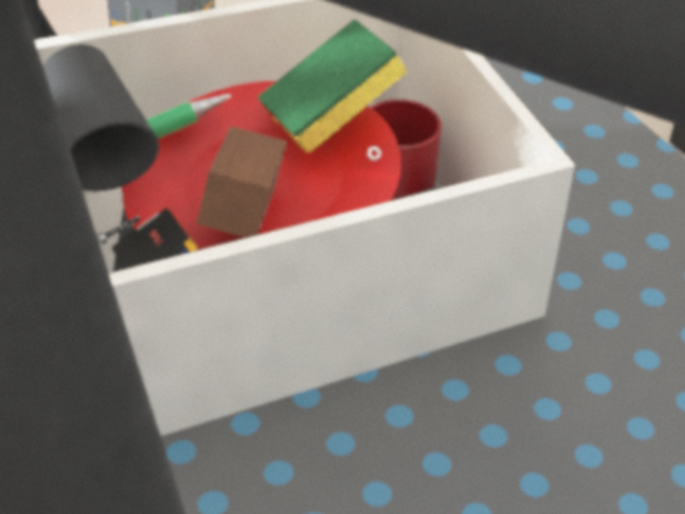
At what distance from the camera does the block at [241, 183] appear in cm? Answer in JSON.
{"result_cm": 94.1}
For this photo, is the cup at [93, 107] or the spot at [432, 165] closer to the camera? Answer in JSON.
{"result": "cup at [93, 107]"}
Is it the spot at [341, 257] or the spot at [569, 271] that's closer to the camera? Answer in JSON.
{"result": "spot at [341, 257]"}
